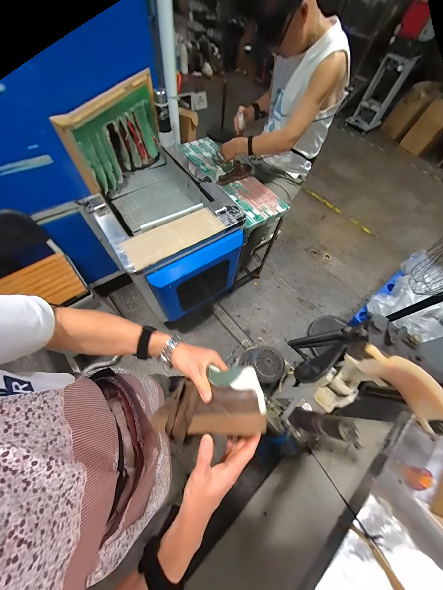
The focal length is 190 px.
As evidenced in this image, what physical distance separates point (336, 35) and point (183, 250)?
3.360 feet

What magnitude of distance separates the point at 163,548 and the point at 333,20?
1.567 metres

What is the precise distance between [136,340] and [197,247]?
548 mm

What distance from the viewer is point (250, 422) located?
296mm

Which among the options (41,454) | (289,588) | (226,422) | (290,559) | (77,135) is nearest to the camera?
(41,454)

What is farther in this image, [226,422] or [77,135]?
[77,135]

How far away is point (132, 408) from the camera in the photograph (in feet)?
1.436

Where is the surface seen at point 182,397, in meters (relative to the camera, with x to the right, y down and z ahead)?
(-0.074, 0.191, 0.363)

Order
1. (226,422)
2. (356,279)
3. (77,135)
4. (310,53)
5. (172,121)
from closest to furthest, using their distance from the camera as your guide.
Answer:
(226,422), (77,135), (310,53), (172,121), (356,279)

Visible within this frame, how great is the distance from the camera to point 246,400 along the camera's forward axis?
0.306 m

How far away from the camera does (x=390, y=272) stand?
1.775m

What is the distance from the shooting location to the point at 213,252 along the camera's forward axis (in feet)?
2.864

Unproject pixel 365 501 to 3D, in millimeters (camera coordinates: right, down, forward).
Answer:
(389, 559, 525)

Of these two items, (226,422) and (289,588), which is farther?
(289,588)

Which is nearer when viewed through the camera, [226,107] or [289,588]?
[289,588]

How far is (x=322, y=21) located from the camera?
0.727m

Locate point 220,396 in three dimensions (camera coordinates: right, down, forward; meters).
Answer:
(-0.002, 0.171, 0.327)

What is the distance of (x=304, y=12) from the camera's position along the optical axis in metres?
0.682

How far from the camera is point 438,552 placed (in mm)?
489

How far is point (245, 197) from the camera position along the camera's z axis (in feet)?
3.585

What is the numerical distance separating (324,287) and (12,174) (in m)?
1.876

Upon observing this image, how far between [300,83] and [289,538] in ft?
5.795

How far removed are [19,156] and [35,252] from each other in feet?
1.197
